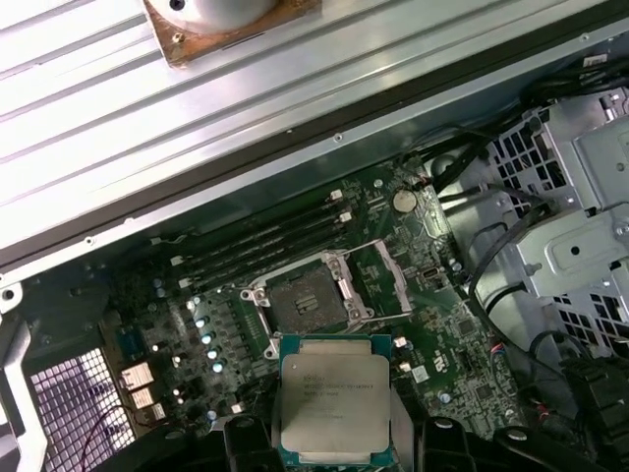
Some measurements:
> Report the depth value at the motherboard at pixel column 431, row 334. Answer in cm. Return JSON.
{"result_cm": 34.2}
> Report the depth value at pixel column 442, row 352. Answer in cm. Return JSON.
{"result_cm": 34.1}
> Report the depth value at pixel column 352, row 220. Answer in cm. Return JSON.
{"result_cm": 34.0}
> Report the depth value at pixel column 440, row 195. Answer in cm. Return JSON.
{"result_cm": 36.4}
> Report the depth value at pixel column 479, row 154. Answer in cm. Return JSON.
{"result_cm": 36.1}
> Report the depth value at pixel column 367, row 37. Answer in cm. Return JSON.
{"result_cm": 37.3}
